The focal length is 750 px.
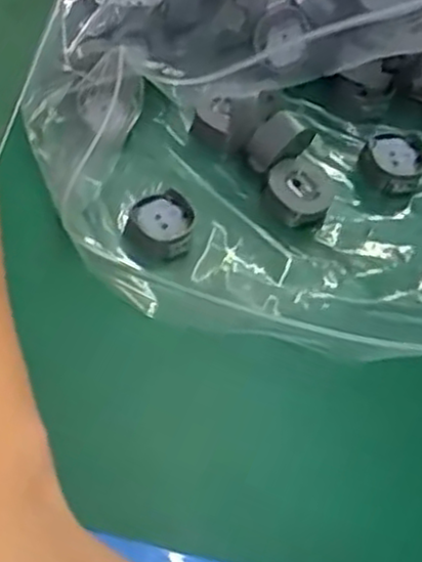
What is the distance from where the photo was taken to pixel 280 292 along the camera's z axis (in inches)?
12.17

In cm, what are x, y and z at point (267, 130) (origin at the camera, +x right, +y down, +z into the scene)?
(2.3, -6.3, 32.1)

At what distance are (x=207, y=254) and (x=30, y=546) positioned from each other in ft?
0.519

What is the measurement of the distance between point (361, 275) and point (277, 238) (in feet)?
0.121

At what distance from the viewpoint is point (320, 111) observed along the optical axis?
0.351 metres

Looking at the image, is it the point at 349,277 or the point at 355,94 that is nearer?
the point at 349,277

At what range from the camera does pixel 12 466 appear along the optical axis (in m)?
0.192

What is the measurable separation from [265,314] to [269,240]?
0.036 metres

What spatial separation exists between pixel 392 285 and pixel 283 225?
0.050m

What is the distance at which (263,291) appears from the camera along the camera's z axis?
0.309 m

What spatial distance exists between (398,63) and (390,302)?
0.111 meters

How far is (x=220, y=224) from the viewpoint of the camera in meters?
0.319

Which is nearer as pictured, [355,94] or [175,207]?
[175,207]

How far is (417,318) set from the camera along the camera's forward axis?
0.304m

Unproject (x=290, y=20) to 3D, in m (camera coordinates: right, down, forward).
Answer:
(0.035, -0.118, 0.347)

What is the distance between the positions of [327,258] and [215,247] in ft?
0.151

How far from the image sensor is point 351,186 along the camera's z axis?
0.344m

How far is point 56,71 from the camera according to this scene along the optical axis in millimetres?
316

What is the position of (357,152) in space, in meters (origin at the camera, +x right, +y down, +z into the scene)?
(0.066, -0.059, 0.357)

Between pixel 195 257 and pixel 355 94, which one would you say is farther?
pixel 355 94

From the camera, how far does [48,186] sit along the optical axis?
31.2cm
